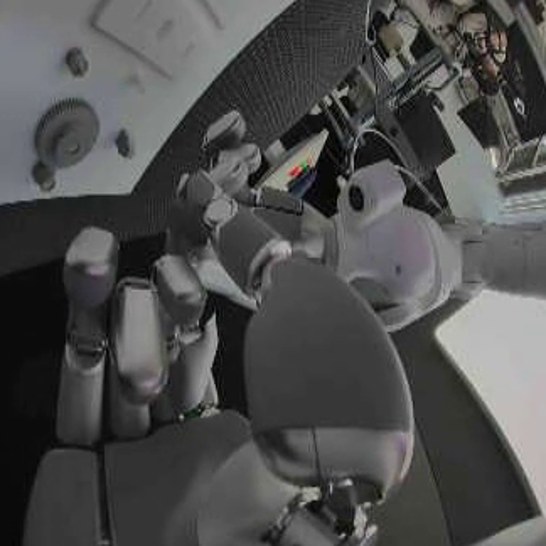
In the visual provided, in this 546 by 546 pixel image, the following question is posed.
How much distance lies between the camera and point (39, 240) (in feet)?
0.63

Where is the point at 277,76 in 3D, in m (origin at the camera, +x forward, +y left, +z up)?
(0.331, -0.020, 0.261)

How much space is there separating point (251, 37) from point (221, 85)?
67 millimetres

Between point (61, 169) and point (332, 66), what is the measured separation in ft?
1.69

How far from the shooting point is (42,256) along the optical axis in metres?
0.22

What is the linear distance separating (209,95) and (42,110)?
209 millimetres

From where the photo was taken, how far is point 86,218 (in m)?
0.25

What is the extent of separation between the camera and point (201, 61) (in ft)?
0.64

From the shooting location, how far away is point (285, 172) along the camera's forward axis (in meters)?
1.45

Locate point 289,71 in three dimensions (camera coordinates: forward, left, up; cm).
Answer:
(34.1, -4.1, 27.7)

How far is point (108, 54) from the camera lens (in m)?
0.11

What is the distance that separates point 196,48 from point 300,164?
139.5 centimetres

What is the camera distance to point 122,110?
0.552ft

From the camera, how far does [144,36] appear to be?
0.397 ft

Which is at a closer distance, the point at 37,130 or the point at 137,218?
the point at 37,130

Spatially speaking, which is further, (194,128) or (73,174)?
(194,128)

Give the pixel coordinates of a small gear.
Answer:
(68, 132)

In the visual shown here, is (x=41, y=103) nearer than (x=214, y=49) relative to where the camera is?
Yes
